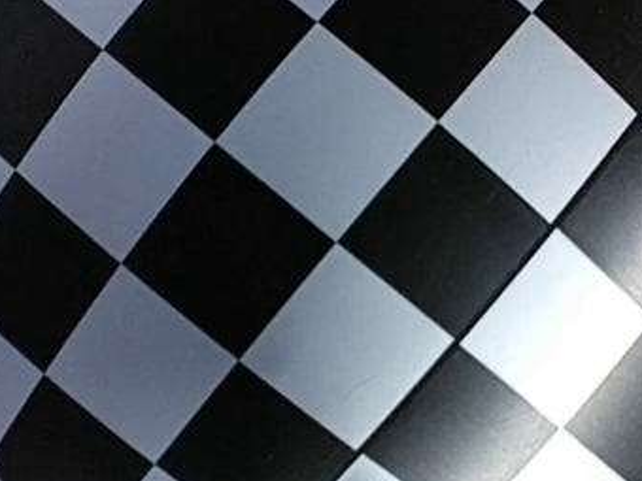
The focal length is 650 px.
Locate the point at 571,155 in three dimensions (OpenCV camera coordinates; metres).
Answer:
(0.052, -0.018, 0.128)

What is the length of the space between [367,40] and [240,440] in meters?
0.09

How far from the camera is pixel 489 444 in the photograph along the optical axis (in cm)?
13.3

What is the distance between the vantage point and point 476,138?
0.418 feet

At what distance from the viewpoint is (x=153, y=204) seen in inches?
5.09

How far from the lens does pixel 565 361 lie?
0.431ft

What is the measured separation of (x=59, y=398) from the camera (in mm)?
133

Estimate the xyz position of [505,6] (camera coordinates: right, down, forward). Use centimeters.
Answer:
(3.8, -4.9, 12.5)

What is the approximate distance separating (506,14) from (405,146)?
0.04m

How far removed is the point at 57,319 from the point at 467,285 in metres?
0.09

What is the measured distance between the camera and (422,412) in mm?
132

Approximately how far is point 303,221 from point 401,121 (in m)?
0.03

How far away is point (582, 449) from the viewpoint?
0.437 ft

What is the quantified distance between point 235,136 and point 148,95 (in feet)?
0.07

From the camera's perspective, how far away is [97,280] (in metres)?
0.13

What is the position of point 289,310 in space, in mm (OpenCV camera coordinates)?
(-6, 14, 131)

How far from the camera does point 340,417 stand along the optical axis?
133mm
